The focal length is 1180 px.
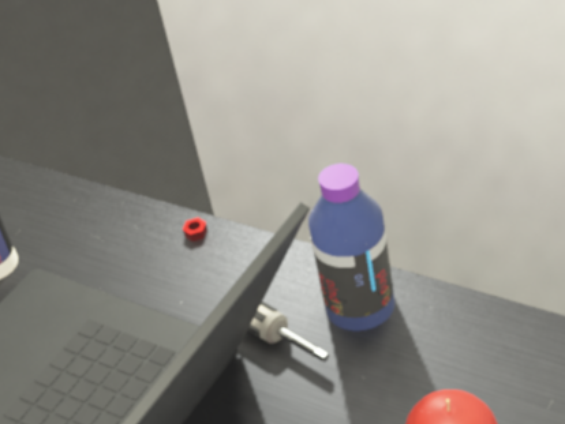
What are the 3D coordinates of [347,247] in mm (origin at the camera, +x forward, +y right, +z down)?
(899, 49, 27)

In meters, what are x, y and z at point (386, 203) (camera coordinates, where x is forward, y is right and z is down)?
(1.504, 0.133, -0.011)

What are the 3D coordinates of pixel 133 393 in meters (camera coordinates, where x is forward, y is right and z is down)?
(0.931, -0.118, 0.143)

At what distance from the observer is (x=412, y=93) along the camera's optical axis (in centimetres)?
135.6

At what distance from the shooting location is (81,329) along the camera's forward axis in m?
0.993

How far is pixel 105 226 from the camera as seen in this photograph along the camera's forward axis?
110.9 cm

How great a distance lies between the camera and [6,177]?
3.909 ft

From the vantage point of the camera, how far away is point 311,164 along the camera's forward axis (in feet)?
5.018

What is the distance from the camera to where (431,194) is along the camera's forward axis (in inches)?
57.08

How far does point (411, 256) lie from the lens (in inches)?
60.95

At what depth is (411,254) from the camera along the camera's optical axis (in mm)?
1544

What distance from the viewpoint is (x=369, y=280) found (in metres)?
0.926
